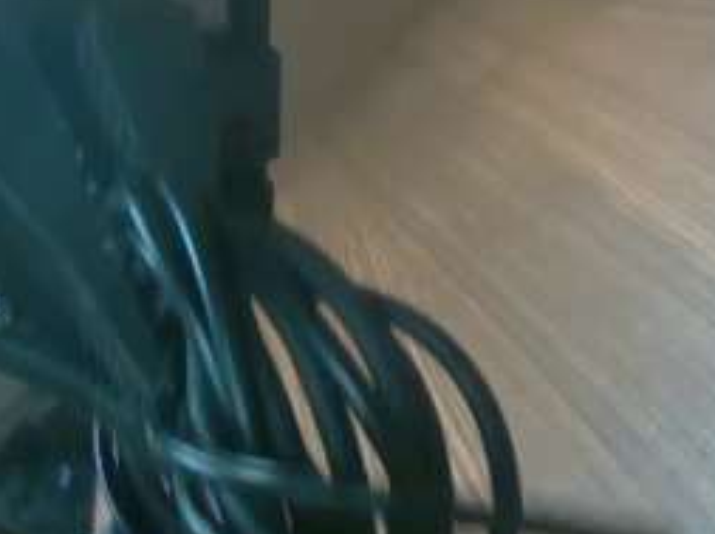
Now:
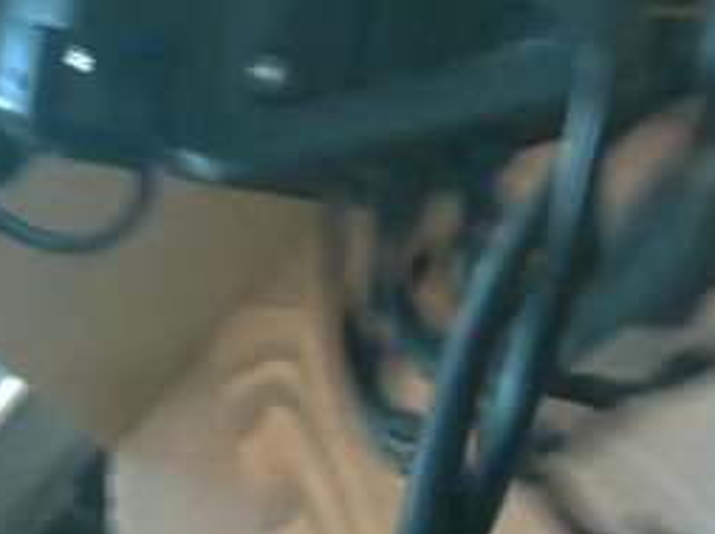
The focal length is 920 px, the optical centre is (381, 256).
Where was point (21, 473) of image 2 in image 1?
hidden
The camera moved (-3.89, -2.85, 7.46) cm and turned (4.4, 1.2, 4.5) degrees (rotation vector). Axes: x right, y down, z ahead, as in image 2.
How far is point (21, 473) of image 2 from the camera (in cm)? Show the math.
In image 1: hidden, so can't triangulate
Estimated depth ≈ 203.8 cm
